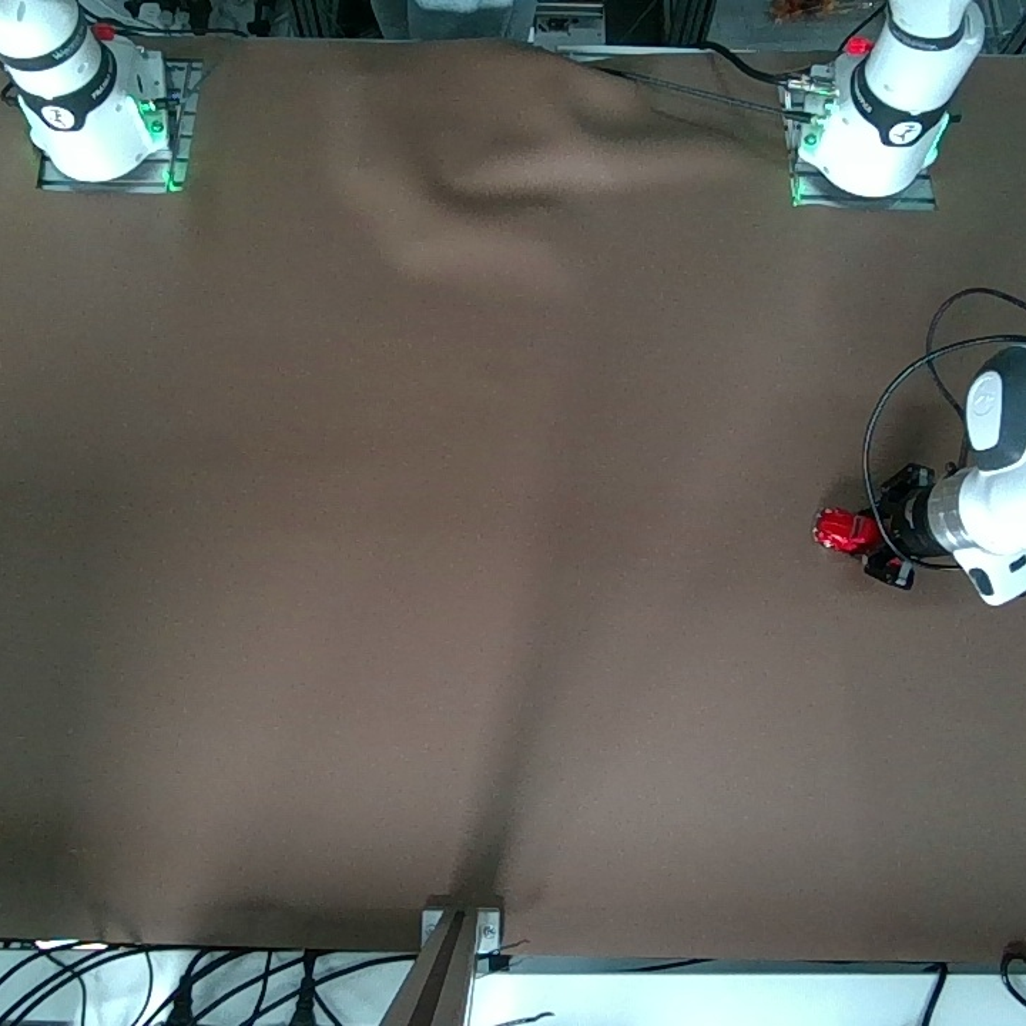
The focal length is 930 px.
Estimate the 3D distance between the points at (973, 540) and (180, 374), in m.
0.905
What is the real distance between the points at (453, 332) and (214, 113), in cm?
48.0
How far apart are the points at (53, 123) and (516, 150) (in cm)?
59.5
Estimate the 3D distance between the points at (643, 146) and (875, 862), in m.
0.923
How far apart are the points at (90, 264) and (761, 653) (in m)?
0.973
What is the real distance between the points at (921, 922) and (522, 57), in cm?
116.9
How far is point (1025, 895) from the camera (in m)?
0.975
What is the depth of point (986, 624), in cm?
106.4
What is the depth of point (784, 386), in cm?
115.7
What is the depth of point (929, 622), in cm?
106.3
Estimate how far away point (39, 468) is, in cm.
112.3
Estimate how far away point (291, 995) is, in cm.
91.6
